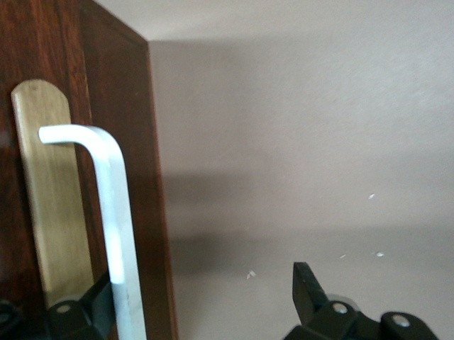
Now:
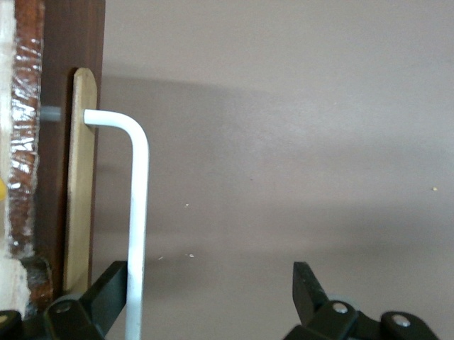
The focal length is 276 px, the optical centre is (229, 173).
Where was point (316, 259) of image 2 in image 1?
out of view
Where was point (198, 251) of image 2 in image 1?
[403, 243]
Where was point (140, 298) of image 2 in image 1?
moved
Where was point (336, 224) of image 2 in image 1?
out of view
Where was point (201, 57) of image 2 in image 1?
out of view
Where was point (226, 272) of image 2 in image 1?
[442, 270]
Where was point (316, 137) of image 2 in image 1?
out of view
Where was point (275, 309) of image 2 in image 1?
out of view
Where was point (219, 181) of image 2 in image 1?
[431, 158]
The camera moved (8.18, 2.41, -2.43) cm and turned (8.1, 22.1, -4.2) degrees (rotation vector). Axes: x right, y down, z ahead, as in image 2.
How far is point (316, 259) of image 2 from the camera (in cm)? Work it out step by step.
Match in image 1: out of view, so can't triangulate
Depth by eye ≈ 32.2 cm
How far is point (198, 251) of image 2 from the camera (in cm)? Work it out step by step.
Match in image 1: (403, 243)
Lens distortion: small
Corrected for the turn = (403, 243) rotated by (-8.1, -22.1, 4.2) degrees = (277, 281)
Parallax in x = 277 − 198 = 79 px
Pixels from centre = 277 − 229 = 48 px
Depth = (focal length × move right − pixels from centre × move ahead) / parallax = (276 × 8.18 − 48 × (-2.43)) / 79 = (2257.68 − (-116.64)) / 79 = 2374.32 / 79 = 30.1 cm
